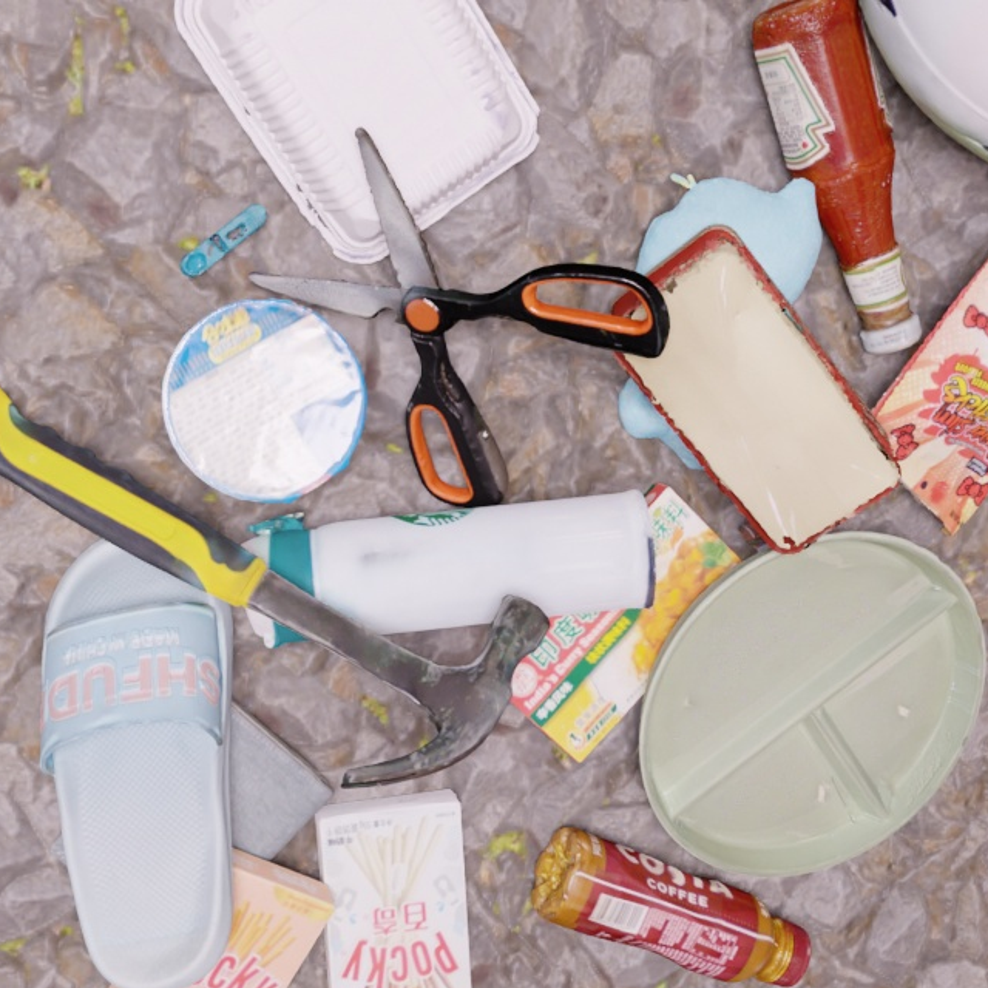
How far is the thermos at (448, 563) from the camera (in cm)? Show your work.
Opposite edges: (243, 544), (650, 513)
Actual size across the line of sight ≈ 22.4 cm
Size in pixels = sqrt((650 - 243)^2 + (544 - 513)^2) = 408 px
Focal length ≈ 1420 px
Distance = focal length * actual size / size in pixels = 1420 * 22.4 / 408 = 78.0 cm
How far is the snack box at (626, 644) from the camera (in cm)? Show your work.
Opposite edges: (700, 518), (542, 732)
Actual size across the line of sight ≈ 15.8 cm
Size in pixels = sqrt((700 - 542)^2 + (732 - 518)^2) = 266 px
Distance = focal length * actual size / size in pixels = 1420 * 15.8 / 266 = 84.3 cm
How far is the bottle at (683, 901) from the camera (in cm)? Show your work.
Opposite edges: (535, 864), (808, 967)
Actual size across the line of sight ≈ 17.8 cm
Size in pixels = sqrt((808 - 535)^2 + (967 - 864)^2) = 292 px
Distance = focal length * actual size / size in pixels = 1420 * 17.8 / 292 = 86.6 cm
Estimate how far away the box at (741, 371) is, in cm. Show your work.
Opposite edges: (655, 267), (847, 519)
Actual size across the line of sight ≈ 17.1 cm
Size in pixels = sqrt((847 - 655)^2 + (519 - 267)^2) = 317 px
Distance = focal length * actual size / size in pixels = 1420 * 17.1 / 317 = 76.6 cm
